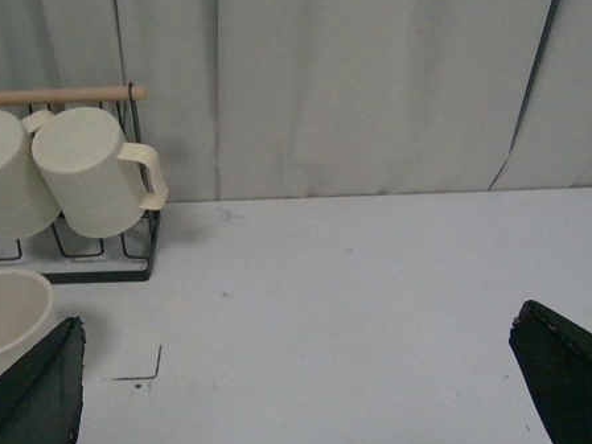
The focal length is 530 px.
> For a grab at the centre of this view, which way would the grab be too far relative to the cup, left or right?
Right.
> If I push the cup from its left side, will it move away from the centre or toward the centre of the photo?
Toward the centre.
